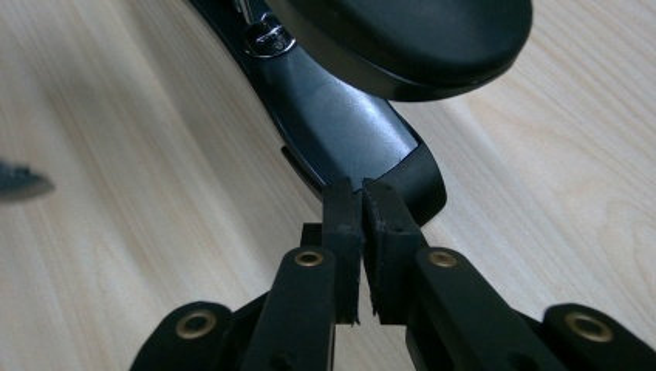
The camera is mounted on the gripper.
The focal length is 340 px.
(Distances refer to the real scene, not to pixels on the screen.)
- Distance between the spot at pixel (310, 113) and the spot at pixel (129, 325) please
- about 11.3 centimeters
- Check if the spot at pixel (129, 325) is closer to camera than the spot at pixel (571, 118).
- yep
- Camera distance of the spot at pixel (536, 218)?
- about 14.4 centimeters
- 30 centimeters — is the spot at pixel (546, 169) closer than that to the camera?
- yep
